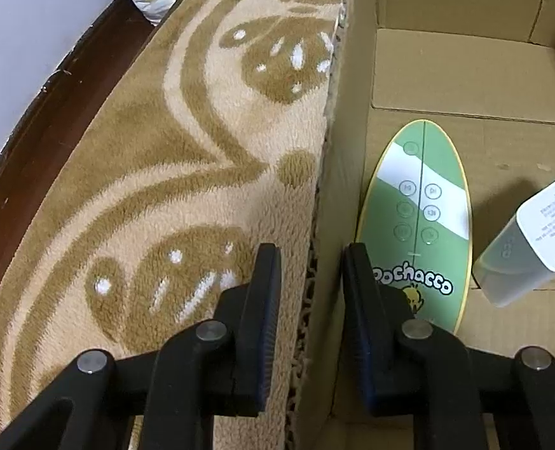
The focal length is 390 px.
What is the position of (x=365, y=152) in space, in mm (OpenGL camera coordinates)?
(47, 38, -204)

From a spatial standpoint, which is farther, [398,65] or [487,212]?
[398,65]

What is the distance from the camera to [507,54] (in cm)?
20.6

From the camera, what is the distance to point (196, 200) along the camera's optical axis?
237 mm

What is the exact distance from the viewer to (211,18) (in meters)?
0.315

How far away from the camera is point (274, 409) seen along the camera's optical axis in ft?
0.579

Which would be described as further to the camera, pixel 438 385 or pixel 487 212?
pixel 487 212

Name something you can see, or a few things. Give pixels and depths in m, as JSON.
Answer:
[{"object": "green oval board", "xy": [416, 210], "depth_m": 0.180}, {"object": "white charger", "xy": [550, 236], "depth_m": 0.112}]

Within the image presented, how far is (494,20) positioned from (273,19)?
0.177 m

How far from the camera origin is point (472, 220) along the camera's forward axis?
18.0 centimetres

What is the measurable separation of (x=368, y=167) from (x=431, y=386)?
150 millimetres

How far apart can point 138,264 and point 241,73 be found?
0.505ft

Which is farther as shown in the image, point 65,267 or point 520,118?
point 65,267

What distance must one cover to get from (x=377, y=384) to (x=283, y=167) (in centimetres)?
17.3

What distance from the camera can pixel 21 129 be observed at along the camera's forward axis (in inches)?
34.33

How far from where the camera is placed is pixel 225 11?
0.315 metres

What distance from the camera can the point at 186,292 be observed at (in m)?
0.215

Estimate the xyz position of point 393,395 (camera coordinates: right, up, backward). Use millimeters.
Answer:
(21, -34, -69)
